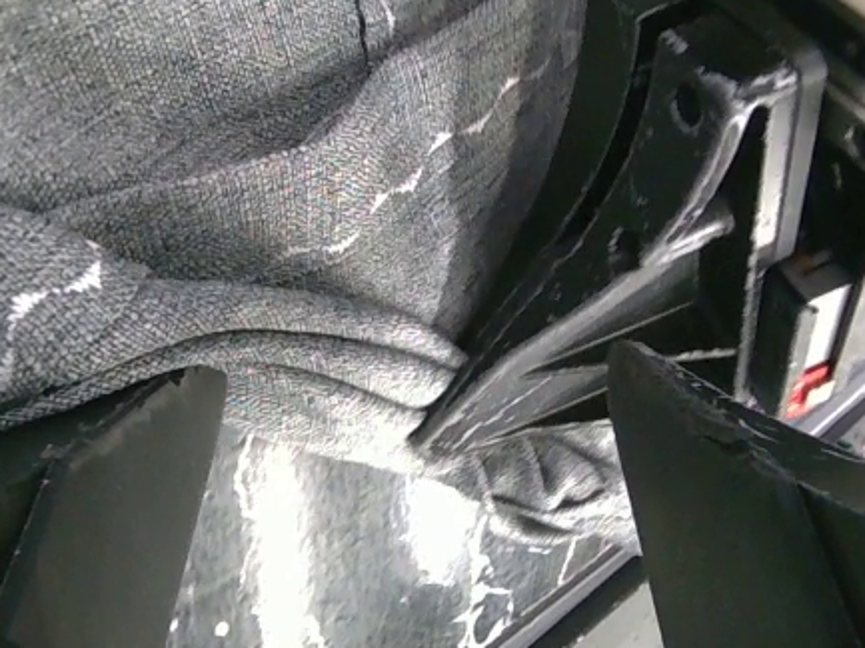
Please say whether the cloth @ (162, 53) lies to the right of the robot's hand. No.
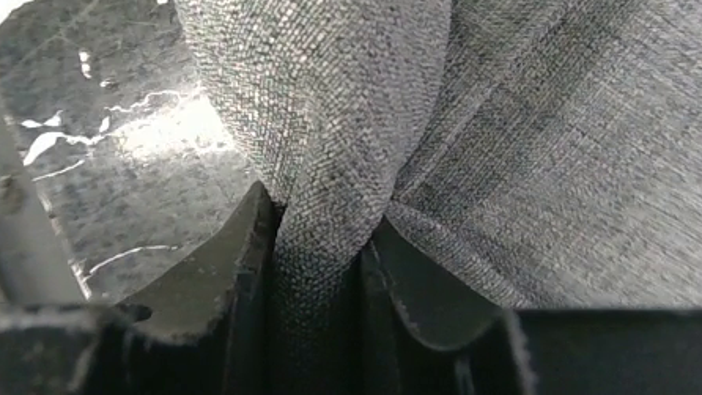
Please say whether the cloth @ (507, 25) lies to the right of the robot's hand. Yes.
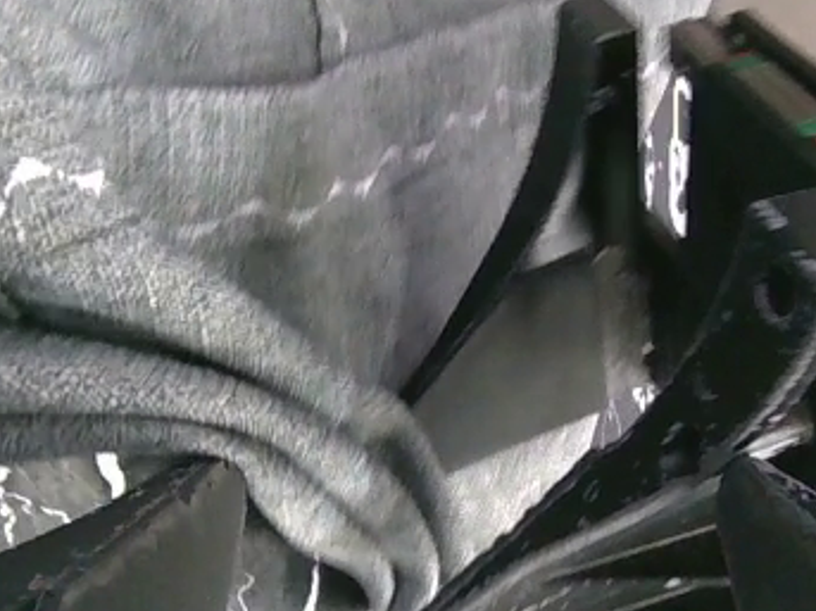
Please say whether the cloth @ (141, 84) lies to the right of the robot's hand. No.
